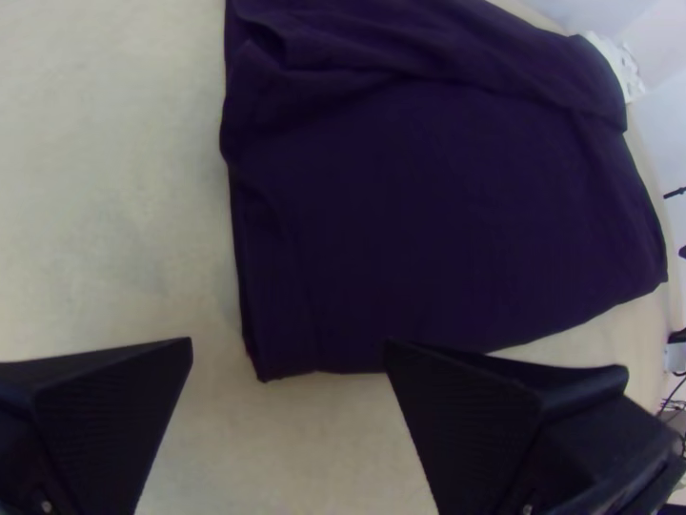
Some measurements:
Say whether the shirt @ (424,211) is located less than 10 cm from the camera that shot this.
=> no
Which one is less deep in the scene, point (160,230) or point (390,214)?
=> point (160,230)
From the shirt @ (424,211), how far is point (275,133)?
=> 9 cm
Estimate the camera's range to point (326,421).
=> 14 cm
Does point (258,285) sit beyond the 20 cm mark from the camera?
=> no
